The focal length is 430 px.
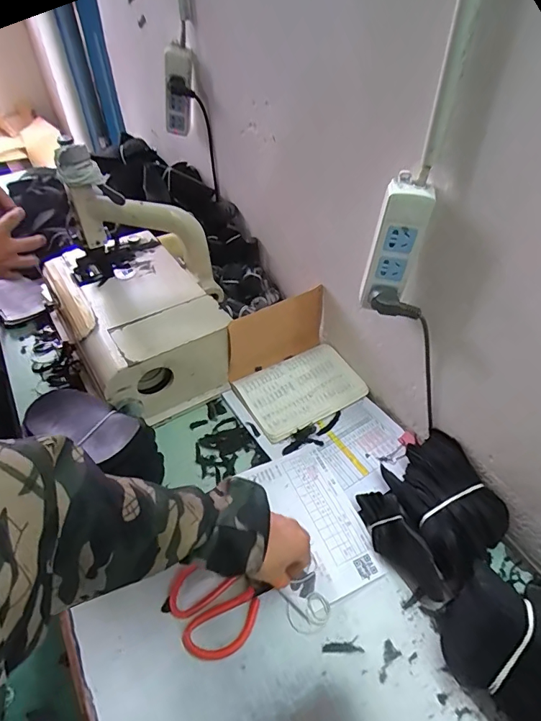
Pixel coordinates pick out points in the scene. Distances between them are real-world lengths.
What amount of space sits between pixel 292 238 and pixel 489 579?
0.643 meters

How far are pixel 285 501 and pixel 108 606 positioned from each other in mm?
255

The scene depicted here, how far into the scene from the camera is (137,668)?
1.598 feet

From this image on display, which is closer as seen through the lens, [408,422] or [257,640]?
[257,640]

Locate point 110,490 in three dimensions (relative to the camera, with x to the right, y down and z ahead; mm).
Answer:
(-141, 115, 382)

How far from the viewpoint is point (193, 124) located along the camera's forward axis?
0.930 meters

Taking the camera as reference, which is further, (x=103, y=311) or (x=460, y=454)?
(x=103, y=311)

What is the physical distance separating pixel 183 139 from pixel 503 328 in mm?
807

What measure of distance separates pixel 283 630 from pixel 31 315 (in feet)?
2.420

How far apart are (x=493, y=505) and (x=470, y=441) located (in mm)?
84

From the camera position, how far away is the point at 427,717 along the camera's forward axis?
1.523ft

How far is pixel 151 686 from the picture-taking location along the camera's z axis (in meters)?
0.479

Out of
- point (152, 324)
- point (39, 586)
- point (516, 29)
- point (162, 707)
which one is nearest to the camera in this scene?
point (39, 586)

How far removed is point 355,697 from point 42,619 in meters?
0.357

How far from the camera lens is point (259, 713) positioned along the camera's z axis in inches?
18.32

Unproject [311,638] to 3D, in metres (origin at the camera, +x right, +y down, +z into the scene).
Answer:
(0.048, 0.328, 0.511)

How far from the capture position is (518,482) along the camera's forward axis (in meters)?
0.548

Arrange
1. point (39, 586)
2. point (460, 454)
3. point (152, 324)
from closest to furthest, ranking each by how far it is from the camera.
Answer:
1. point (39, 586)
2. point (460, 454)
3. point (152, 324)

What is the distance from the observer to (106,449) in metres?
0.550

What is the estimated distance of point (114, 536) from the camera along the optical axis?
0.377 metres

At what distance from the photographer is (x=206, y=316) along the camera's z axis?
70.6cm

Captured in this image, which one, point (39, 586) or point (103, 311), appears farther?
point (103, 311)

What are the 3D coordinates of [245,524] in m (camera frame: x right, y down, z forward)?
(-0.026, 0.169, 0.446)
